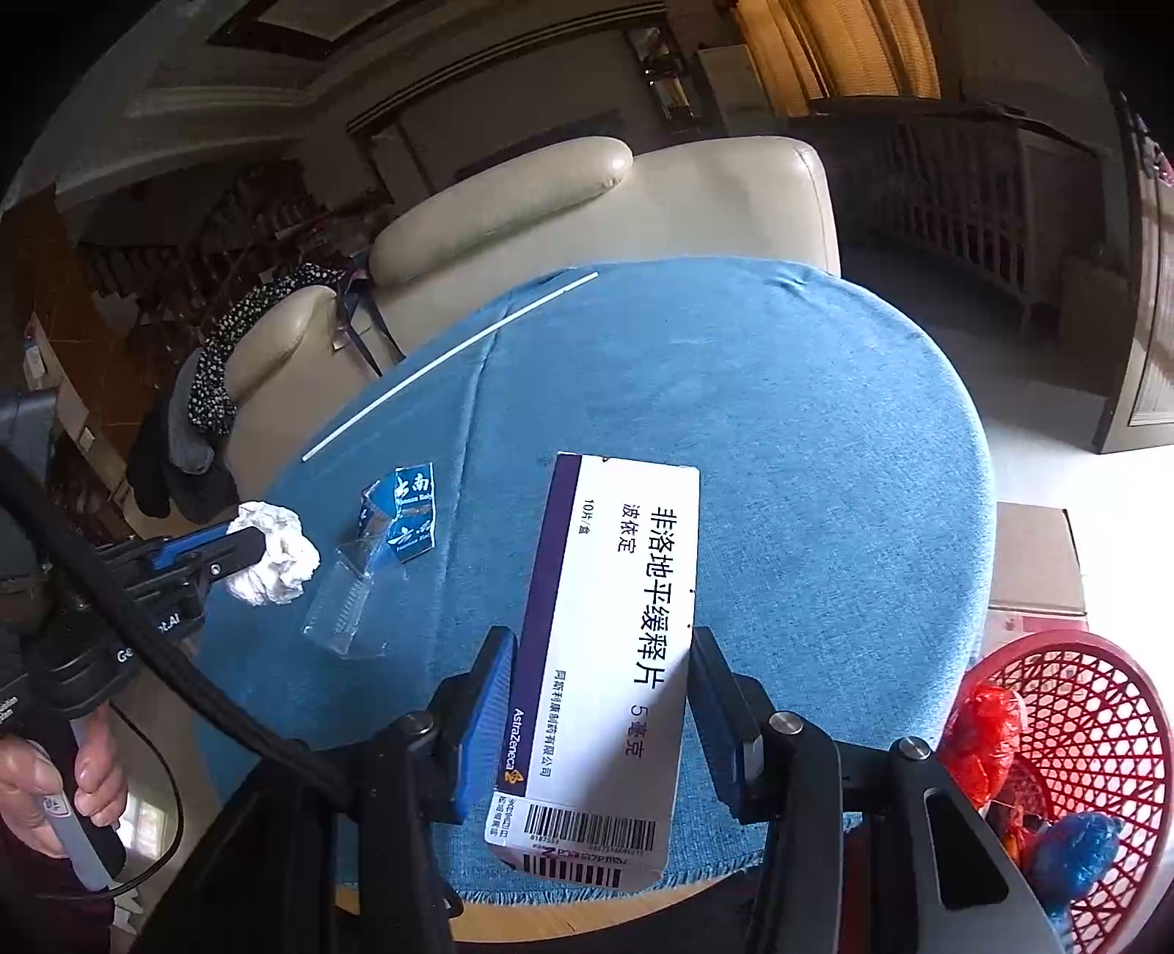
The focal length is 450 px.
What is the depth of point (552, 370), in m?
0.460
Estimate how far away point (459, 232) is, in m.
0.652
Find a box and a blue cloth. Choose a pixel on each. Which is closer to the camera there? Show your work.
Box: pixel (585, 787), depth ≈ 9.4 cm
Blue cloth: pixel (833, 435), depth ≈ 26.0 cm
Compare the depths: 9.4 < 26.0
Answer: box
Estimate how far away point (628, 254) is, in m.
0.708
